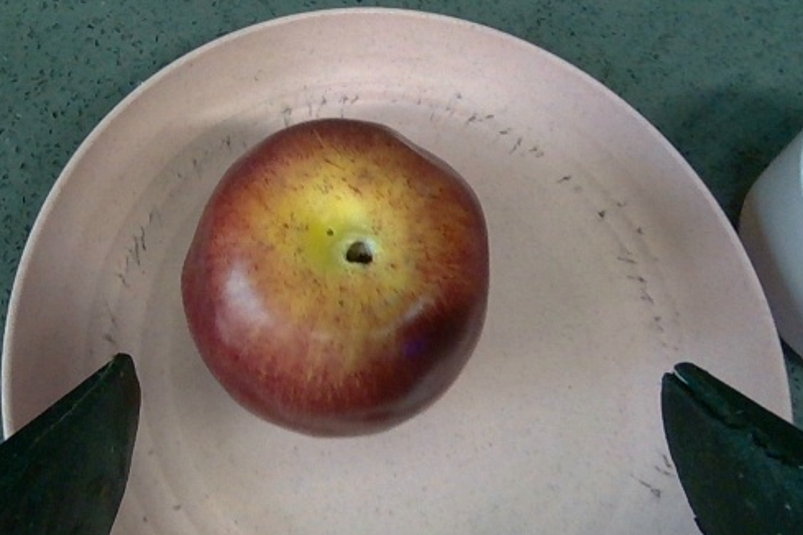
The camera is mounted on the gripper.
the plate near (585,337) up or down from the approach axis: down
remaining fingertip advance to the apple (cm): 3.6
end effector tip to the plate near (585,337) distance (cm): 13.3
